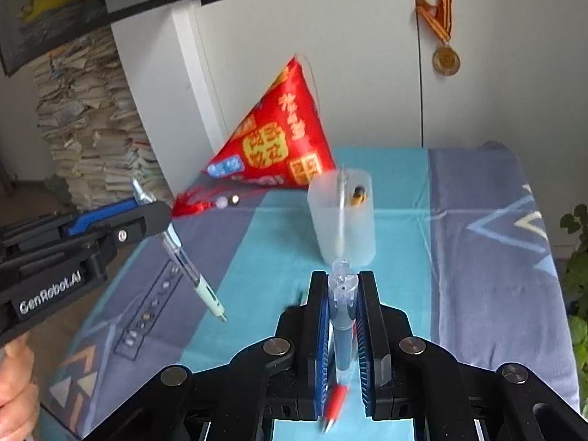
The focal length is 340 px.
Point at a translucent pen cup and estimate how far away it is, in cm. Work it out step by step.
Pixel: (344, 231)
Opposite edges: (313, 223), (373, 216)
Size in pixels = sqrt((373 - 313)**2 + (223 - 216)**2) = 60 px
True size ~ 6.5 cm
Distance from the camera = focal length * true size / size in pixels = 340 * 6.5 / 60 = 36.8 cm
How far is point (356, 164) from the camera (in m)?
0.565
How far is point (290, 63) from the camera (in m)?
0.474
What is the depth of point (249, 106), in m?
0.825
